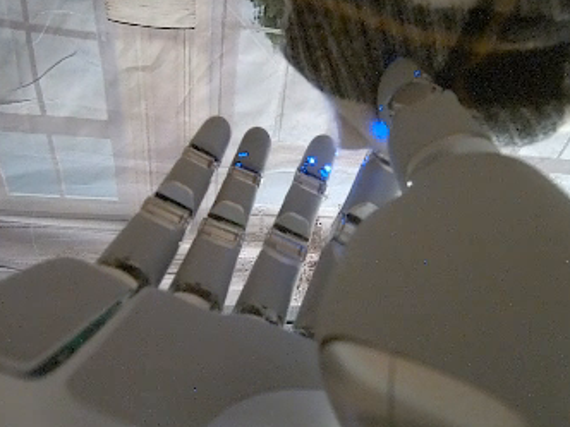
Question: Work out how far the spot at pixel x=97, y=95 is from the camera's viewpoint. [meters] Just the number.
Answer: 0.566

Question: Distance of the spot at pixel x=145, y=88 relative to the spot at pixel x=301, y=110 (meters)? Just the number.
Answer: 0.240

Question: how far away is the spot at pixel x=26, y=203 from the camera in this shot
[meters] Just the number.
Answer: 0.643

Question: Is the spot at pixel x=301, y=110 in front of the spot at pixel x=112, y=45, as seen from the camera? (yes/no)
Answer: no

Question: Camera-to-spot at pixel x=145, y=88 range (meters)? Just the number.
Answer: 0.571

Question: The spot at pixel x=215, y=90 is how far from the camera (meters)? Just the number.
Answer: 0.587

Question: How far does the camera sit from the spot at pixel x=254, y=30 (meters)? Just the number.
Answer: 0.550

